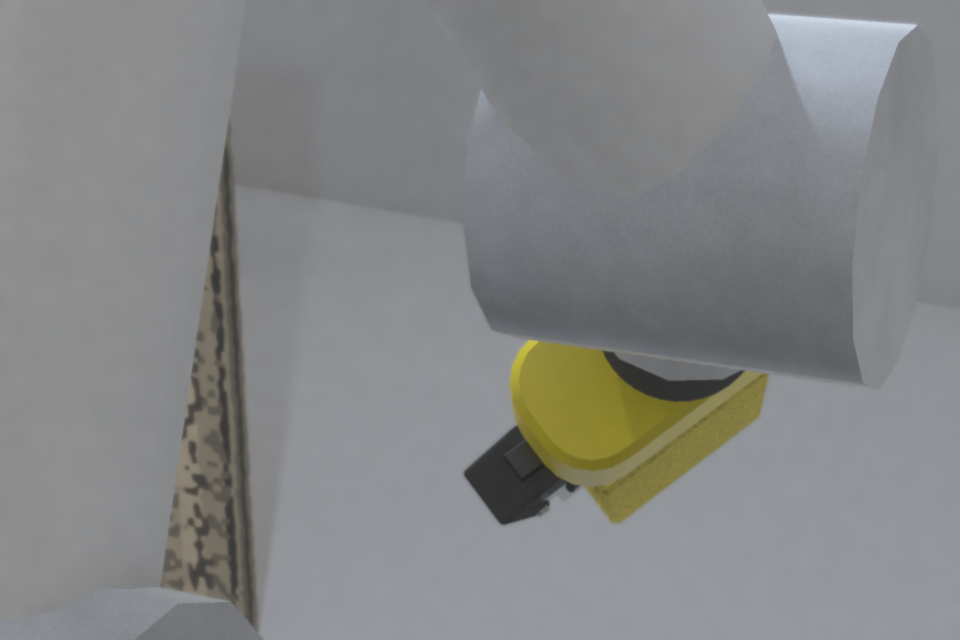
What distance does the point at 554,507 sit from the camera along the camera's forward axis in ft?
9.871

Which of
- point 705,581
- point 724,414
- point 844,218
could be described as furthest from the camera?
point 705,581

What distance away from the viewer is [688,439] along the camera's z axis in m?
0.714

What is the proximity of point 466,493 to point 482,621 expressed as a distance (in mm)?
397

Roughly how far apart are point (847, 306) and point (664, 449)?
0.265 m

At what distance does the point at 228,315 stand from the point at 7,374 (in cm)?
215.4

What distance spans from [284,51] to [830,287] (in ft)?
13.320

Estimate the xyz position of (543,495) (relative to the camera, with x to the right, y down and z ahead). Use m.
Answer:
(0.021, 0.058, 0.685)

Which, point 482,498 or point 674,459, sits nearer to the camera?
point 482,498

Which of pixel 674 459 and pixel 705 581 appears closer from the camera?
pixel 674 459

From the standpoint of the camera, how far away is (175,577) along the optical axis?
8.630 ft

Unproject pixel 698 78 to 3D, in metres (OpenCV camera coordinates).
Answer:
(0.046, -0.051, 0.437)

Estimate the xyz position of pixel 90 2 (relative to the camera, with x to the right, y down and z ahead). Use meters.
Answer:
(-0.064, -0.052, 0.341)

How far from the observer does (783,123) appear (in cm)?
44.0

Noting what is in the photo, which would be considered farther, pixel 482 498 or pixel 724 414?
pixel 724 414

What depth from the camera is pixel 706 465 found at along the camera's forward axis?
10.310 ft

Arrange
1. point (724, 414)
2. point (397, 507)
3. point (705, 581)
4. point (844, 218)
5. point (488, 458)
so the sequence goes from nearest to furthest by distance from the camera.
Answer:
point (844, 218), point (488, 458), point (724, 414), point (705, 581), point (397, 507)

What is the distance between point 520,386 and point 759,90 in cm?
19.1

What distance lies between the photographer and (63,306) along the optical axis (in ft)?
1.121

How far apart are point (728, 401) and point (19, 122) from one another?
1.311ft

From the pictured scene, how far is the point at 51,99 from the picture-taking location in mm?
339

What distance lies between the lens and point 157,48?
34.7cm

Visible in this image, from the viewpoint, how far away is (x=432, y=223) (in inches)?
170.11
